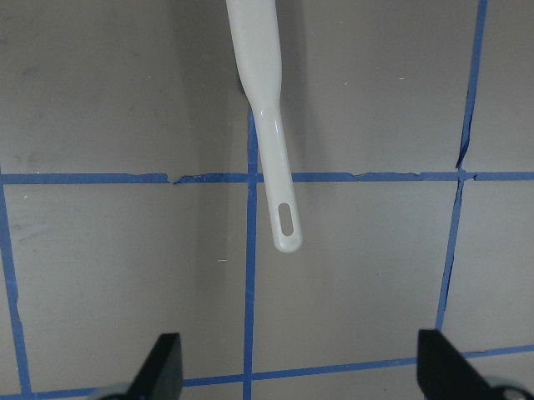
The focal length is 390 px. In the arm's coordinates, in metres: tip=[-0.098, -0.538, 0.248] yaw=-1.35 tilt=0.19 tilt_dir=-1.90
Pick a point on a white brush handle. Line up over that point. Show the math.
White brush handle: at (253, 17)
Where the gripper would land: (241, 211)
Offset right in the picture ≈ 0.008 m
Offset up in the picture ≈ 0.172 m
Picture right, in the arm's axes = (cos(yaw), sin(yaw)) = (cos(-1.35), sin(-1.35)) = (0.219, -0.976)
Picture up, in the arm's axes = (-sin(yaw), cos(yaw)) = (0.976, 0.219)
Move = offset right * picture right + offset up * picture up = 0.008 * (0.219, -0.976) + 0.172 * (0.976, 0.219) = (0.170, 0.030) m
Goal = tip + move = (-0.098, -0.538) + (0.170, 0.030) = (0.072, -0.508) m
Length of the move = sqrt(0.170^2 + 0.030^2) = 0.173 m
Lined up to begin with (within 0.02 m)? 0.173 >= 0.02, so no
